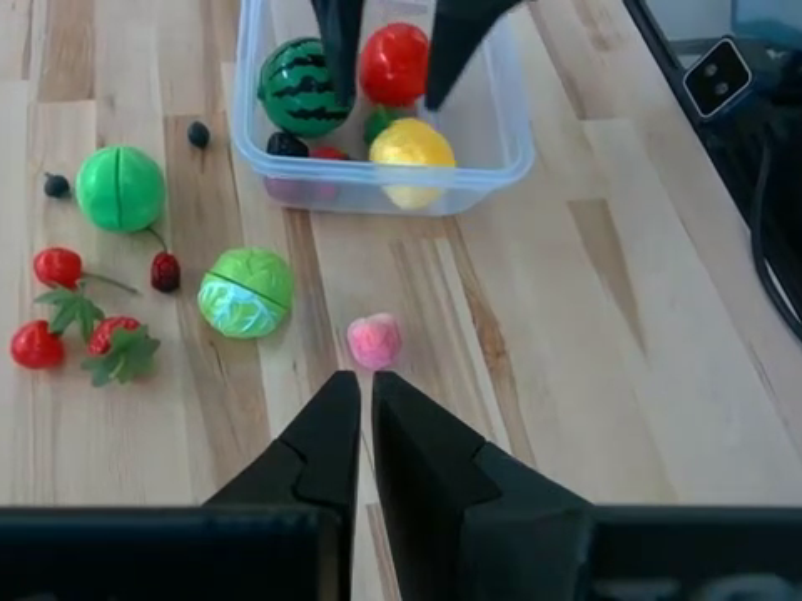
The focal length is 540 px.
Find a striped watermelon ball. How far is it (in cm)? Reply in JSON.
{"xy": [308, 114], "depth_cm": 33.9}
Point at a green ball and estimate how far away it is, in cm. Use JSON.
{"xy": [117, 181], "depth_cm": 29.8}
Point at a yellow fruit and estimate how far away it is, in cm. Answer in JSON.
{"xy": [408, 144], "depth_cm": 32.0}
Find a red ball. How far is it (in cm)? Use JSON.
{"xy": [393, 69], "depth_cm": 34.0}
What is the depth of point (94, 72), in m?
0.38
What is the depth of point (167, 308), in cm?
31.5
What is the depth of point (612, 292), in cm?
35.6
